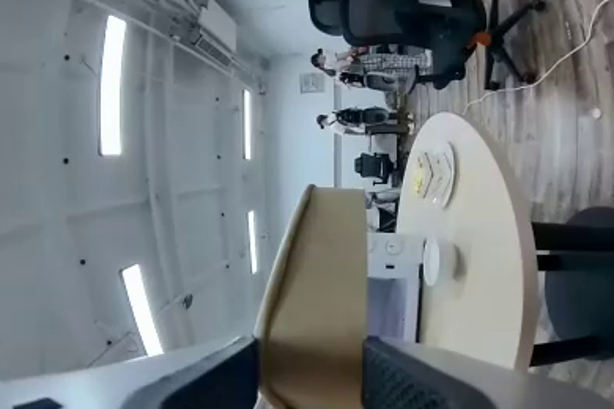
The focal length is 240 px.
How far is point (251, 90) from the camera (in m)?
4.273
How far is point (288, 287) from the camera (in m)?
0.105
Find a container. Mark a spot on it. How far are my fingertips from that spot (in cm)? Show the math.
Where the fingertips would meet: pixel (298, 328), depth ~ 10.7 cm
Container: pixel (317, 302), depth ~ 10.1 cm
Ahead = object depth - fingertip depth = 10.1 - 10.7 = -0.6 cm
Right of the fingertips ~ 0.9 cm
Down from the fingertips ~ -1.5 cm
Total distance = sqrt(ahead**2 + right**2 + down**2) = sqrt((-0.6)**2 + 0.9**2 + (-1.5)**2) = 1.8 cm
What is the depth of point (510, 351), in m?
0.211
